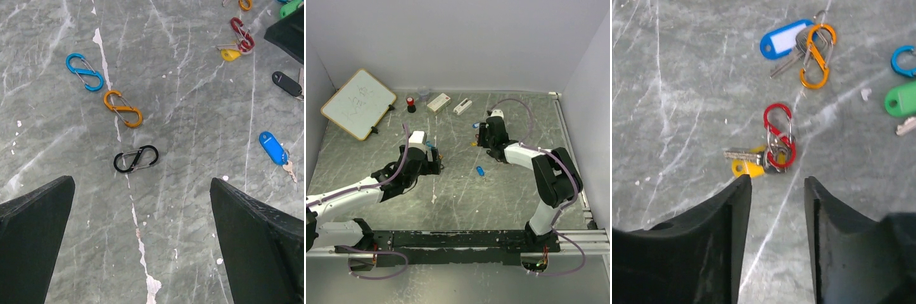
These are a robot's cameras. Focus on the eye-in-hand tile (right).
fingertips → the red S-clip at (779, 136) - 0.052 m
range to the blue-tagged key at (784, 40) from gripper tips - 0.119 m
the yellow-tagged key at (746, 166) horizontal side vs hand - left
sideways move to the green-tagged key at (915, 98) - right: 0.097 m
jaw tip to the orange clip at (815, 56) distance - 0.104 m
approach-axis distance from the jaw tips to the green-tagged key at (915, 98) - 0.062 m
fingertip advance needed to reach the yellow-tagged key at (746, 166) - 0.036 m
